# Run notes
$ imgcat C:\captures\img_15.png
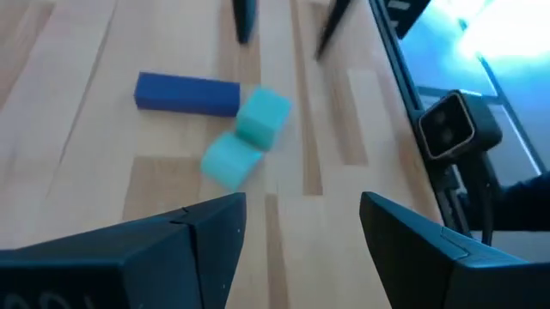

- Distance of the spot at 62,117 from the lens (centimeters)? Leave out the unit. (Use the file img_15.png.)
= 20
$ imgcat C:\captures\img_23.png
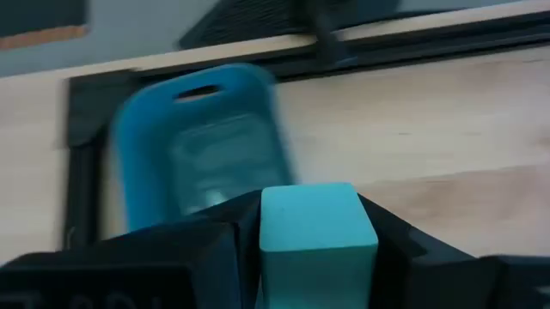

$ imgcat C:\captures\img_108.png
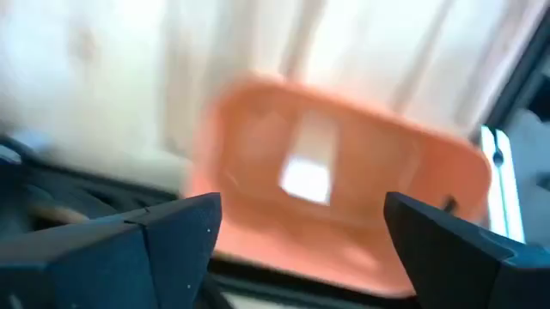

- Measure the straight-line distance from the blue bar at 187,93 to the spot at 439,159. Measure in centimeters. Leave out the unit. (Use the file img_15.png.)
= 21
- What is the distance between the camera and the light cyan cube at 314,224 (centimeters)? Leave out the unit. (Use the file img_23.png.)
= 8
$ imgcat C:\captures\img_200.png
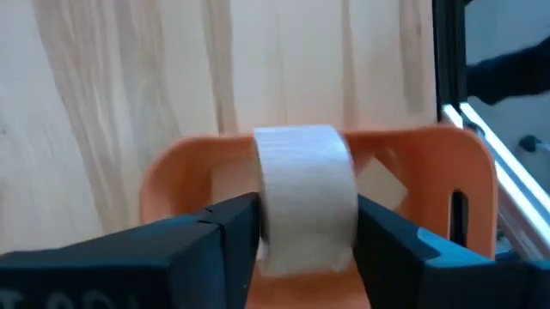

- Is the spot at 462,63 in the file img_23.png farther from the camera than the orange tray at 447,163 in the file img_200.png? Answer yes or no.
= yes
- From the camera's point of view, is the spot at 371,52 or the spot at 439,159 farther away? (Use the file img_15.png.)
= spot at 371,52
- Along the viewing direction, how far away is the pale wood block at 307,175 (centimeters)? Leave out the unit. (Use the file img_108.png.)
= 20
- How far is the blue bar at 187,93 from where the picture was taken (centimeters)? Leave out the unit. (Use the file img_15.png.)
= 21
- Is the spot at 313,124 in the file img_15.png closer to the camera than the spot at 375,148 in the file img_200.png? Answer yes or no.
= no
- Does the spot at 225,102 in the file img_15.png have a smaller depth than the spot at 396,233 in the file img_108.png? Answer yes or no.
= no
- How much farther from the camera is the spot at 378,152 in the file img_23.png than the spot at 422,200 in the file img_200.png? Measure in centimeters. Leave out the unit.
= 6
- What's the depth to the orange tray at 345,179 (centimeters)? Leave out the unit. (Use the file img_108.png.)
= 20
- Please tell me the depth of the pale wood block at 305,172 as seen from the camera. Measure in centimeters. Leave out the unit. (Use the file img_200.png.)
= 9
